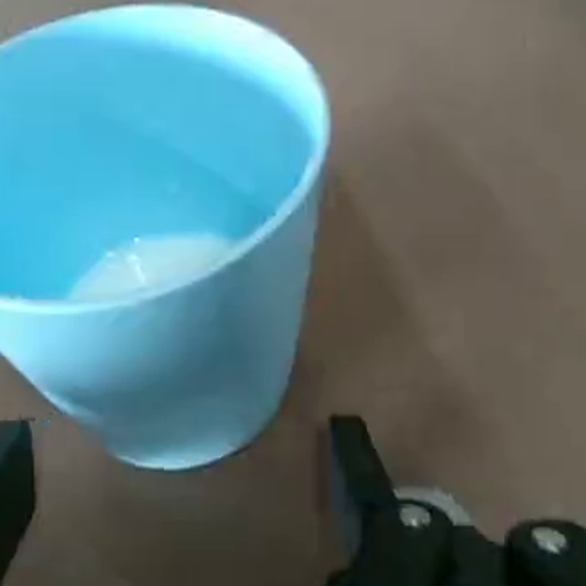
- Which direction, left or right, aligns the end effector with the small light-blue cup at (107, 129)?
(a) left
(b) right
- a
- How far is the small light-blue cup at (107, 129) from where the picture was taken?
(a) 152 millimetres
(b) 100 millimetres
(c) 66 millimetres
- a
